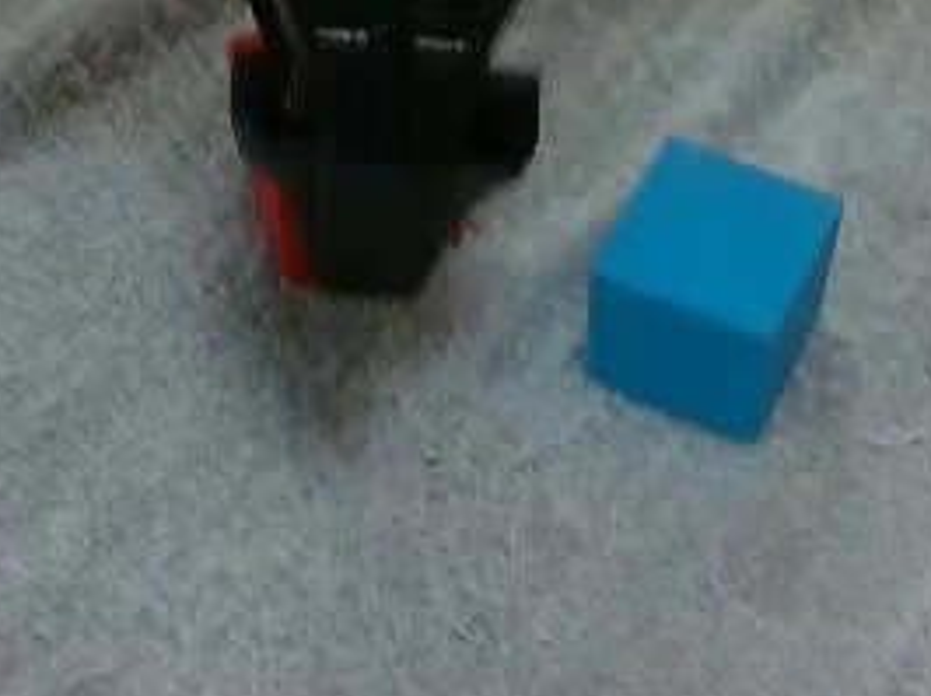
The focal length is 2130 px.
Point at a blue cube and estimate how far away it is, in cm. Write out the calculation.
Location: (712, 267)
Edges: (658, 408), (756, 168)
Apparent size = √((756 − 658)² + (408 − 168)²) = 259 px
Real size ≈ 5.5 cm
Depth = focal length × real size / apparent size = 2130 × 5.5 / 259 = 45.2 cm
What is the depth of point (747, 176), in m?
0.448
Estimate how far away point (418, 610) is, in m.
0.430
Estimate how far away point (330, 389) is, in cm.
46.0
